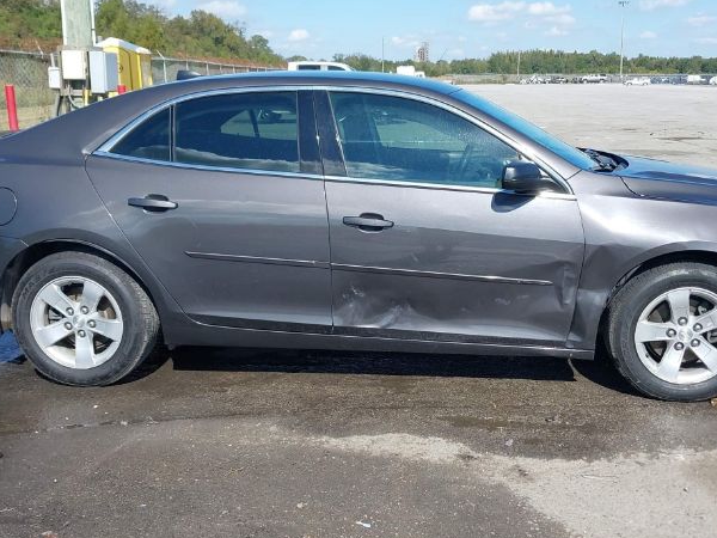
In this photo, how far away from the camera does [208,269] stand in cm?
437

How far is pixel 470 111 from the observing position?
4.29 meters

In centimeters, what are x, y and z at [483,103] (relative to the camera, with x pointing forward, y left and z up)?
(453, -71, 94)

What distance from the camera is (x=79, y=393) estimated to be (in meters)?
4.58

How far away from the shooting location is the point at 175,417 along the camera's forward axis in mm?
4239

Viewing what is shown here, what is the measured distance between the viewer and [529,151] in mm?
4216

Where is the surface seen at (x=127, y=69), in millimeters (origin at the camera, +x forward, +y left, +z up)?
(17504, 4984, 4297)

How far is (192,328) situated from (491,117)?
6.57 feet

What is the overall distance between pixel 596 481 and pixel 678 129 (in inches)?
892

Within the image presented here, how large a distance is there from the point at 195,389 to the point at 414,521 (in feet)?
6.07

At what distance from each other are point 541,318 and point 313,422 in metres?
1.31

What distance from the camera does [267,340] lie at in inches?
175

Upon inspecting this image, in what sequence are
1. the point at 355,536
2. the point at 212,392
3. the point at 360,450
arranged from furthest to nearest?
1. the point at 212,392
2. the point at 360,450
3. the point at 355,536

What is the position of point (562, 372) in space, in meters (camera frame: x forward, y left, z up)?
(4.80, -1.23, -0.62)

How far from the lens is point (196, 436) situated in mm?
4005

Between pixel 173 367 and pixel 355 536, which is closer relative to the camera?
pixel 355 536

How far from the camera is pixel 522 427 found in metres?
4.05

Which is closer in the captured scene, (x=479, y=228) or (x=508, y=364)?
(x=479, y=228)

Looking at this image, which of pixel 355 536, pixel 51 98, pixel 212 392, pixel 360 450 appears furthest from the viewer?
pixel 51 98

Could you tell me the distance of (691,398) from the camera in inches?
168

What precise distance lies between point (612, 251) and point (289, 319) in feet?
5.72

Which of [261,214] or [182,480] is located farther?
[261,214]

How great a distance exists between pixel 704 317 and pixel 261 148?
2.53 m
